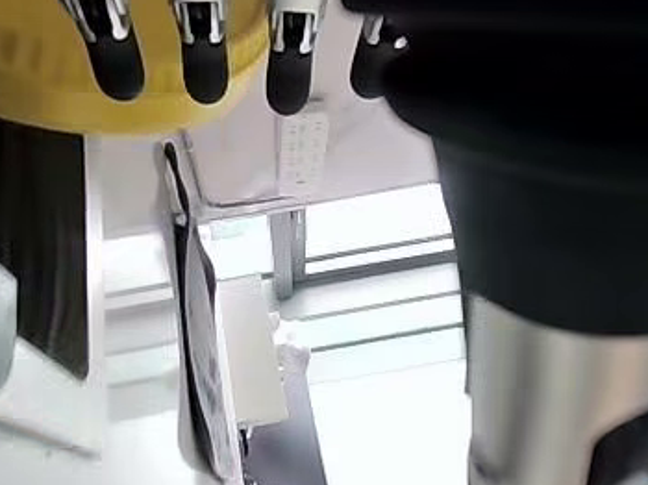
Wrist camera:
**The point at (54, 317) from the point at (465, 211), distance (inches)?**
about 7.3 inches

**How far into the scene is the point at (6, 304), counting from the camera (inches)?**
about 5.7 inches

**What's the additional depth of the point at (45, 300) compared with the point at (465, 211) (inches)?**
about 5.6 inches

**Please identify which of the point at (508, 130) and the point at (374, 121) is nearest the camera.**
the point at (508, 130)

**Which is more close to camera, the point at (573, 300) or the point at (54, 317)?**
the point at (573, 300)

